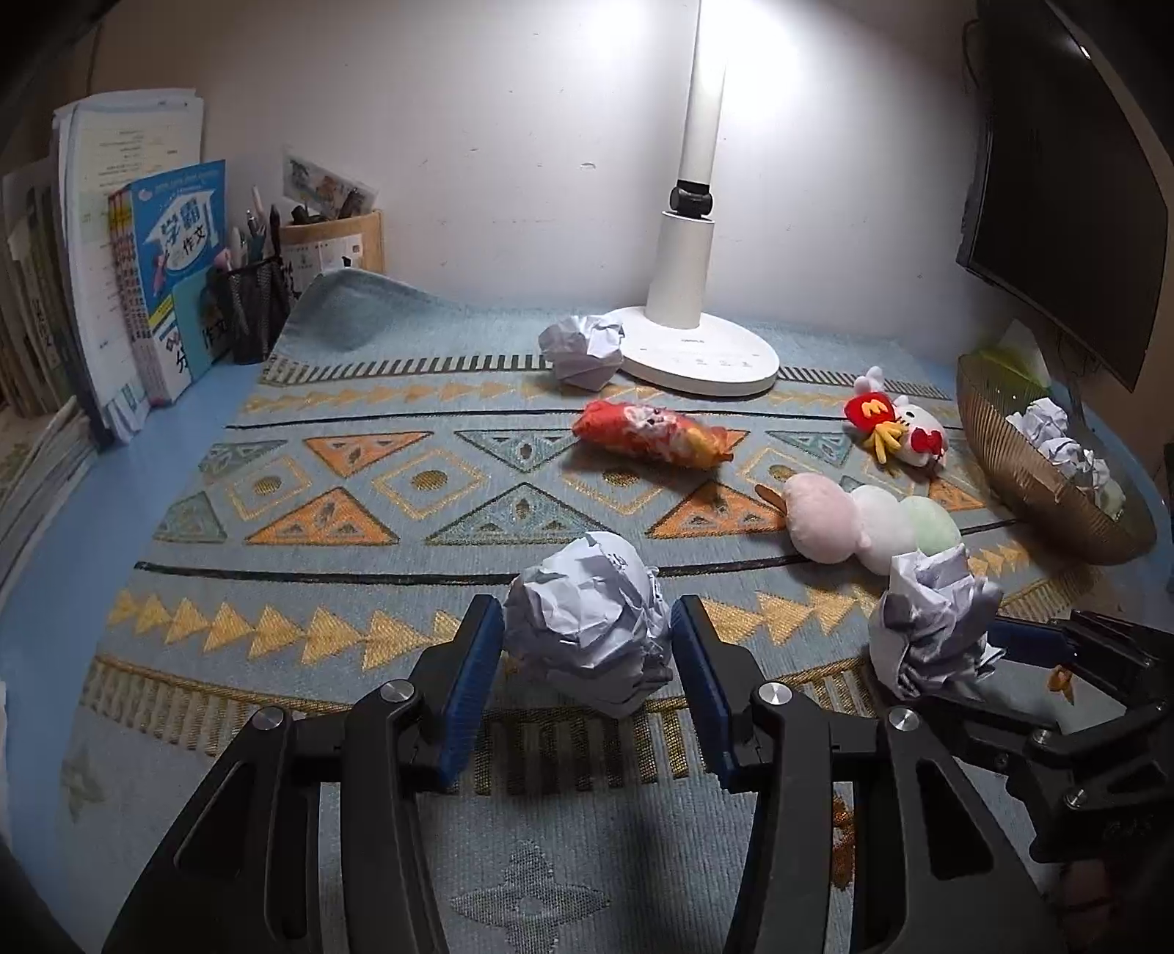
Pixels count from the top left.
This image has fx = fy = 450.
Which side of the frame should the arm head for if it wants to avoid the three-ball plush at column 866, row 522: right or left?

left

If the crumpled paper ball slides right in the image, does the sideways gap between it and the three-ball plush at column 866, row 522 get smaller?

yes

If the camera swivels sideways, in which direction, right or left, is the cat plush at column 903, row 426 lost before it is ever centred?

left

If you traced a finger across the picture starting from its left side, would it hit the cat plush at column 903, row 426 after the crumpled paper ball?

yes

